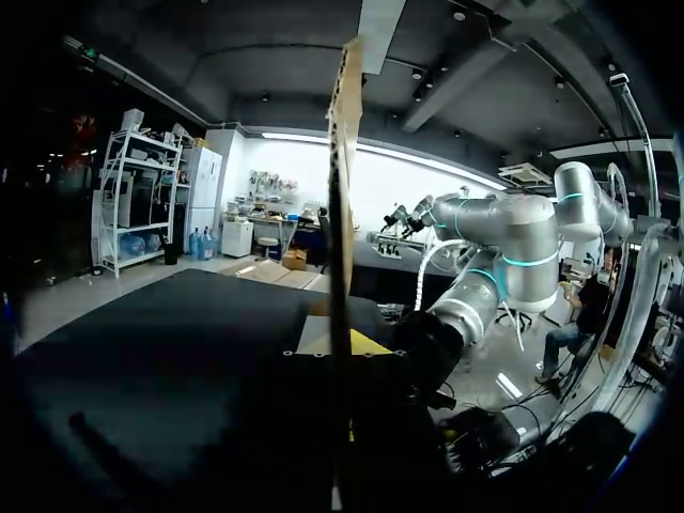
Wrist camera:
**Question:** Work out which of the surface at <383, 87> and the surface at <370, 148> is closer to the camera.
**Answer:** surface at <383, 87>

**Question:** Guess how far the surface at <310, 172> is from the lens. Use m. No need to be exact. Leave out the unit.
**Answer:** 4.8

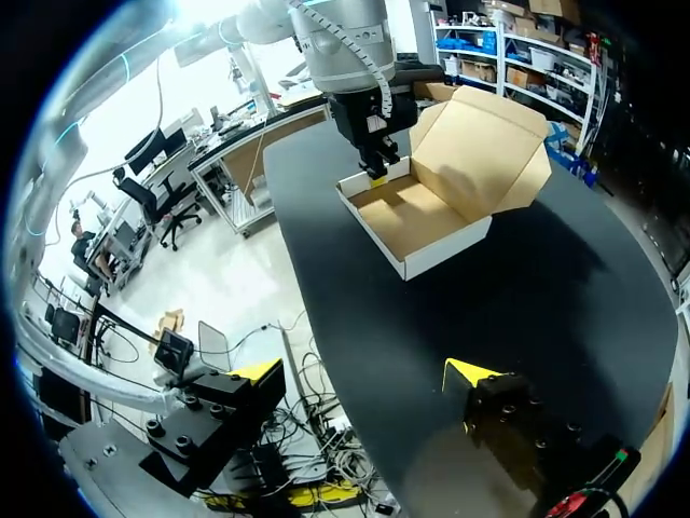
**Question:** Guess how far the surface at <548, 207> is from the lens. Use m. No need to be exact. Leave out the unit.
**Answer:** 0.3

